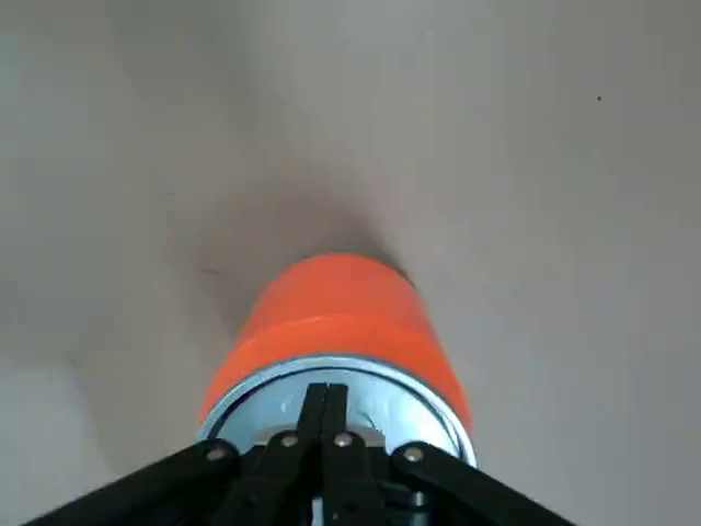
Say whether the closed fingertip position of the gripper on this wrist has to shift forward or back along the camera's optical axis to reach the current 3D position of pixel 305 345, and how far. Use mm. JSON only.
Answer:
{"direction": "forward", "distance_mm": 63}

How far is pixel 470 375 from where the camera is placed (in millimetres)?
447

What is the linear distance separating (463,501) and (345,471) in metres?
0.03

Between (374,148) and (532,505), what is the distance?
1.105ft

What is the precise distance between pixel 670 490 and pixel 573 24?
518 mm

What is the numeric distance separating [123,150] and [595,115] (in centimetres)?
42.6

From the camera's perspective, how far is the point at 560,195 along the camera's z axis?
0.40 meters

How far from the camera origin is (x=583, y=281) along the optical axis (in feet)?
1.39

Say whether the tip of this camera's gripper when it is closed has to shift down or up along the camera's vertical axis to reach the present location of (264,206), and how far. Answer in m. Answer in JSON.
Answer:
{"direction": "up", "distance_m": 0.108}

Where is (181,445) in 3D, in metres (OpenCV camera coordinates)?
(-0.184, 0.190, 0.455)

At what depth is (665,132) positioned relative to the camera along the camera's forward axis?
38.7 cm

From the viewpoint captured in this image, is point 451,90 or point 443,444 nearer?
point 443,444

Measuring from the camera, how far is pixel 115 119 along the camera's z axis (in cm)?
37.0

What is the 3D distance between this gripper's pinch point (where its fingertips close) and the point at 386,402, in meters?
0.06

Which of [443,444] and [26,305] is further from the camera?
[26,305]

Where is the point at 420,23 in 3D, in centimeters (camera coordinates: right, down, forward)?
(5.7, -20.7, 35.5)

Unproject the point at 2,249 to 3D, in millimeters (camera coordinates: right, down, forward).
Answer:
(-328, -19, 395)

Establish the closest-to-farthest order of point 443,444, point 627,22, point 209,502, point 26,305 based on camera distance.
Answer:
point 209,502
point 443,444
point 627,22
point 26,305

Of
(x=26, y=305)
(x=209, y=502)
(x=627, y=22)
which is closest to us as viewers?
(x=209, y=502)

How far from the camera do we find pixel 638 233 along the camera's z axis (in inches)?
16.25

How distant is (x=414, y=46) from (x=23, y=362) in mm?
482

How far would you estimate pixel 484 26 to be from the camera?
14.10 inches

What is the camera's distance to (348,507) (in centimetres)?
7.8

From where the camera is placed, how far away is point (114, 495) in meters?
0.09

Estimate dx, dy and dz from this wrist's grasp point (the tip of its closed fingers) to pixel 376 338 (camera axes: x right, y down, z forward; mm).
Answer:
(21, -14, 69)

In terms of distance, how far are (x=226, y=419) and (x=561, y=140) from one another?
14.36 inches
